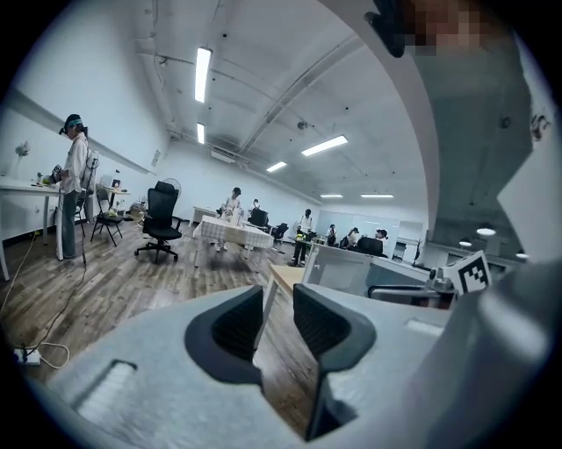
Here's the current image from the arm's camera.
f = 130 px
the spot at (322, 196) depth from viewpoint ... 19 feet.
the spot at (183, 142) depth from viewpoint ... 12 feet.
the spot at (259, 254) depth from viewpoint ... 12 feet.
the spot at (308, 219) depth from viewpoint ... 13 feet.
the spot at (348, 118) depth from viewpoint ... 7 feet.
